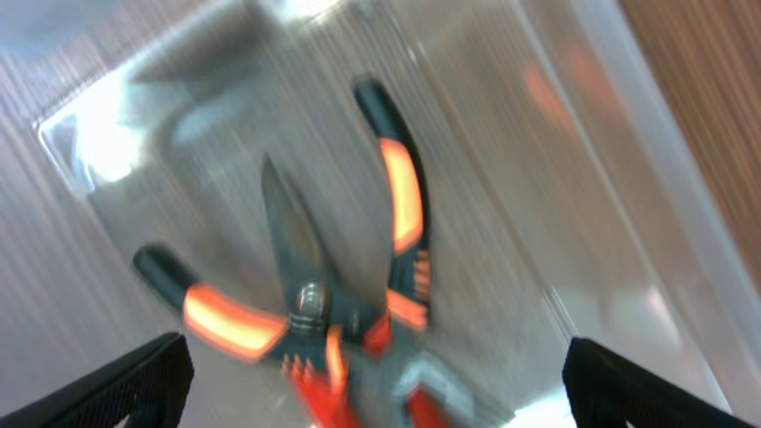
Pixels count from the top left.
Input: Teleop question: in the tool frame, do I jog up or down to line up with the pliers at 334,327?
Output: down
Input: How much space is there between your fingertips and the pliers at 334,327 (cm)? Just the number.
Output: 6.0
